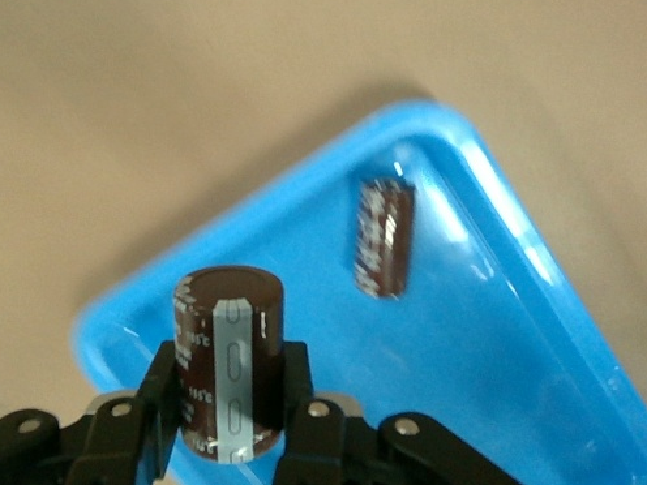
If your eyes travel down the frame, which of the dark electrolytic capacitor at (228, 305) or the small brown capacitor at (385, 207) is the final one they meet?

The dark electrolytic capacitor.

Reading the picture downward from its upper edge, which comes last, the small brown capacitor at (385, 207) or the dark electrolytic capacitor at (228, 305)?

The dark electrolytic capacitor.

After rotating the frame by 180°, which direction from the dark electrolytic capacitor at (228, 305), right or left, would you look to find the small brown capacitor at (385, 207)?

Left.

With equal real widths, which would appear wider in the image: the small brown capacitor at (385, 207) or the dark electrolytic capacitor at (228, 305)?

The dark electrolytic capacitor.

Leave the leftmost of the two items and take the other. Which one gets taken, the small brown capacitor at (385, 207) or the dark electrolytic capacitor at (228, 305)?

The small brown capacitor.

